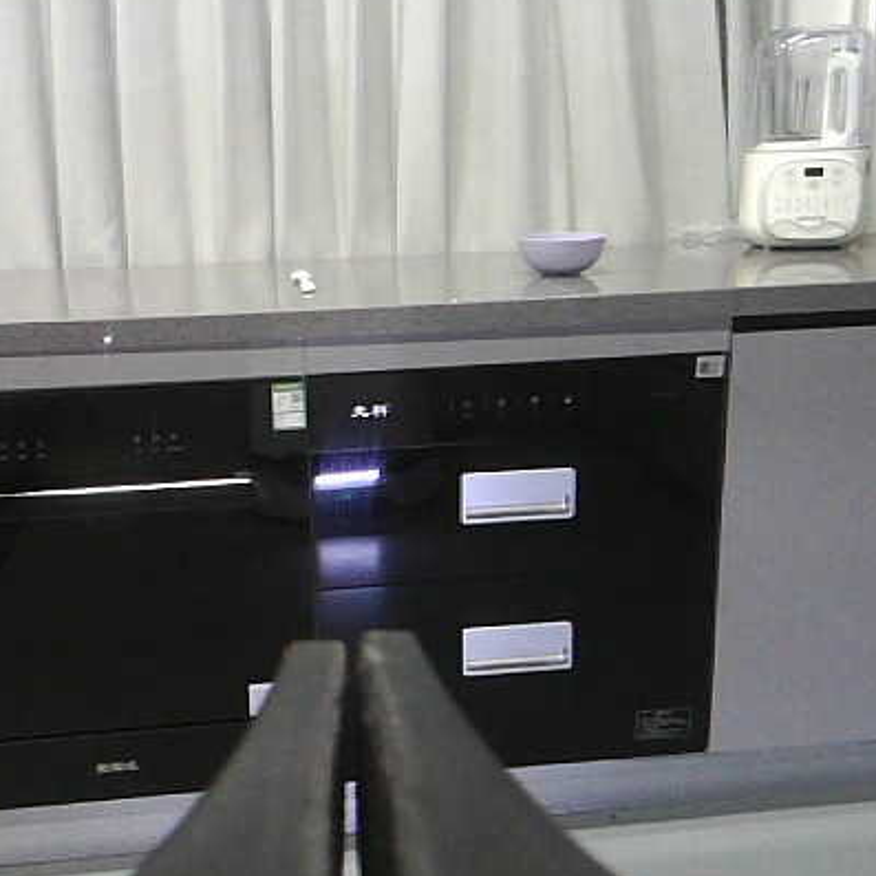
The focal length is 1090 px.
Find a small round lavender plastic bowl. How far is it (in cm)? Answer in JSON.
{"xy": [561, 252], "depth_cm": 161.1}
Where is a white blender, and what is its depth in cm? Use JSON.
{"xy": [806, 140], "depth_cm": 183.8}
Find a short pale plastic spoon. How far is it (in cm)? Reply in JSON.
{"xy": [303, 281], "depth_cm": 164.8}
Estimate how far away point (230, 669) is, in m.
1.548
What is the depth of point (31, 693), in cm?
152.3
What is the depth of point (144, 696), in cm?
154.4
